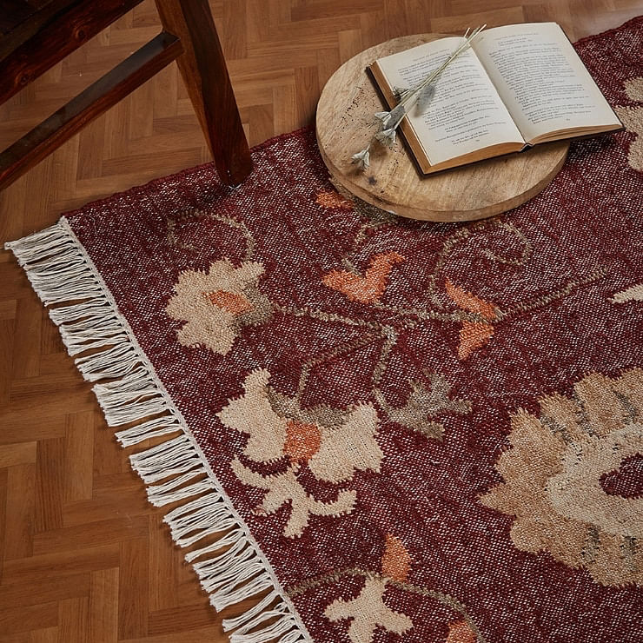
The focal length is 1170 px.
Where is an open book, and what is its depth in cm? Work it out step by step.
Location: (495, 96)
Opposite edges: (387, 102), (598, 89)
Size in the image = sqrt((598 - 387)^2 + (102 - 89)^2) = 211 px
True size: about 23.2 cm
Distance = focal length * true size / size in the image = 1170 * 23.2 / 211 = 128.6 cm
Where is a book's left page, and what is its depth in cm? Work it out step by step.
Location: (451, 104)
Opposite edges: (399, 52), (496, 153)
Size in the image = sqrt((496 - 399)^2 + (153 - 52)^2) = 140 px
True size: about 15.3 cm
Distance = focal length * true size / size in the image = 1170 * 15.3 / 140 = 127.9 cm
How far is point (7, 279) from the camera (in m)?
1.35
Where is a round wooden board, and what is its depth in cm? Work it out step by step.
Location: (398, 166)
Opposite edges: (318, 112), (525, 201)
Size in the image = sqrt((525 - 318)^2 + (201 - 112)^2) = 225 px
True size: about 24.5 cm
Distance = focal length * true size / size in the image = 1170 * 24.5 / 225 = 127.4 cm
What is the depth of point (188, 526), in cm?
120.1
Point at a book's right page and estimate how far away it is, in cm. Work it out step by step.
Location: (544, 82)
Opposite edges: (488, 29), (598, 132)
Size in the image = sqrt((598 - 488)^2 + (132 - 29)^2) = 151 px
True size: about 16.6 cm
Distance = focal length * true size / size in the image = 1170 * 16.6 / 151 = 128.6 cm
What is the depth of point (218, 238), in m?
1.35
